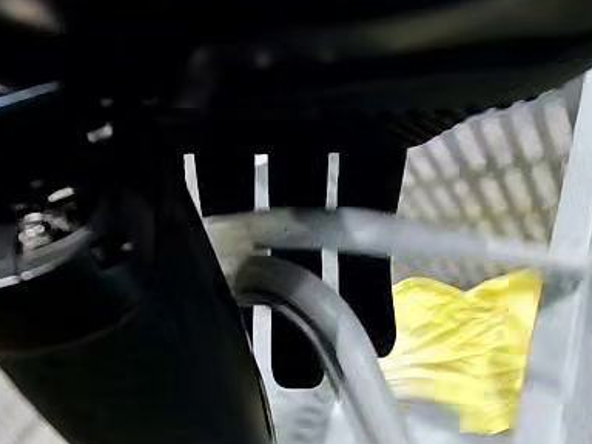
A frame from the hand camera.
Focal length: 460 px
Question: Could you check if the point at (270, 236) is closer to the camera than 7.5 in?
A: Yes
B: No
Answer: A

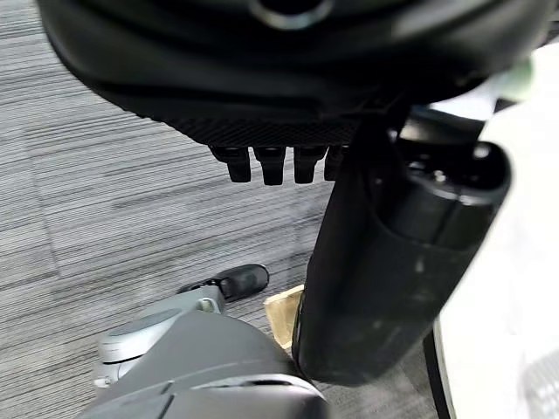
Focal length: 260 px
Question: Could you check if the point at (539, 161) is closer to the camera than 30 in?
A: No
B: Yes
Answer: B

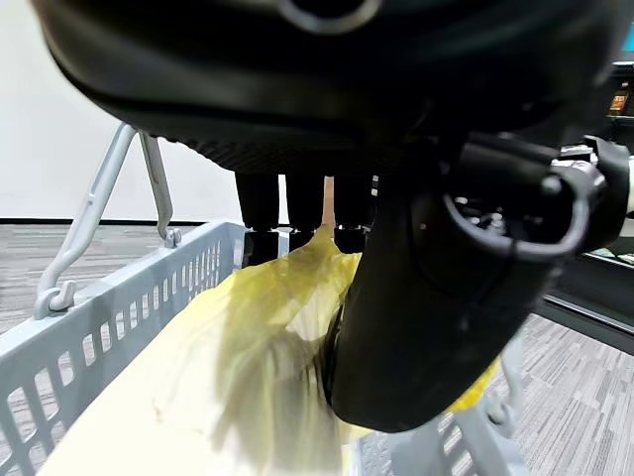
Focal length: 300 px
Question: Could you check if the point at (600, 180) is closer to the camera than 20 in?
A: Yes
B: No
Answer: A

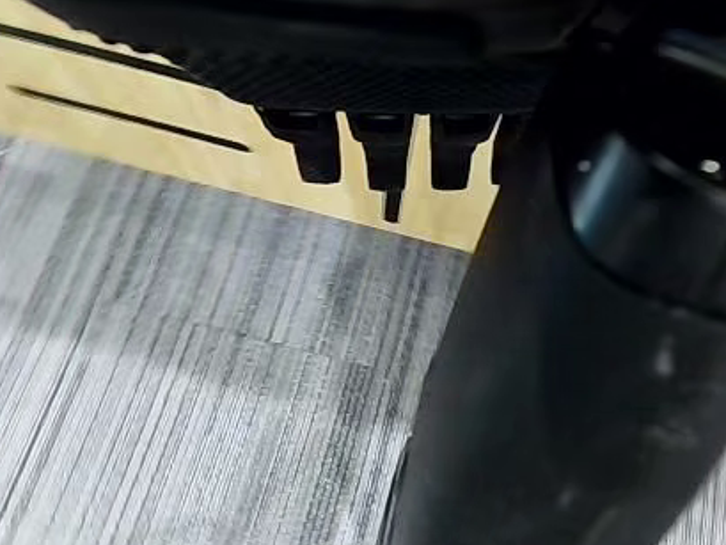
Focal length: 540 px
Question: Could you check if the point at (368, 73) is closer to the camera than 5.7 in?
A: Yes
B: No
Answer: A

